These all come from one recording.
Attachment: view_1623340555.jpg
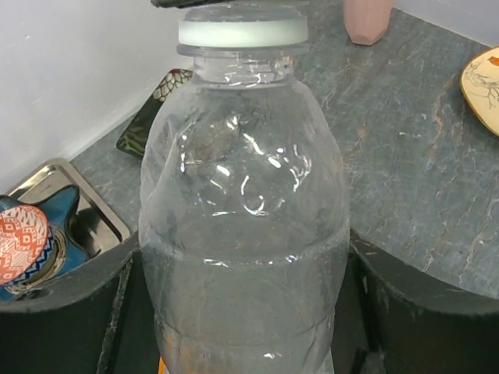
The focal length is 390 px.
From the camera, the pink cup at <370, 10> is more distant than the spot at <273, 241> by 51 cm.
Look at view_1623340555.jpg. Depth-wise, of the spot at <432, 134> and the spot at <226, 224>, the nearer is the spot at <226, 224>.
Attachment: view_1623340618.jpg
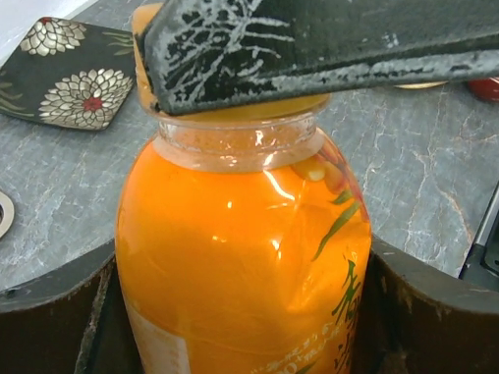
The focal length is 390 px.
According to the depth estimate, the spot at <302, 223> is 8 cm from the camera.
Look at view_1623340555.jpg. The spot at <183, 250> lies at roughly 9 cm from the camera.
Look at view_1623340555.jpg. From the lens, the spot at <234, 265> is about 9 cm away.
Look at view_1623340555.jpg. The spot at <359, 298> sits 10 cm from the camera.
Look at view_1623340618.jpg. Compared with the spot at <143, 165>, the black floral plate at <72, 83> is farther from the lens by 47 cm.
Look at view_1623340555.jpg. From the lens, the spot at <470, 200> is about 49 cm away.
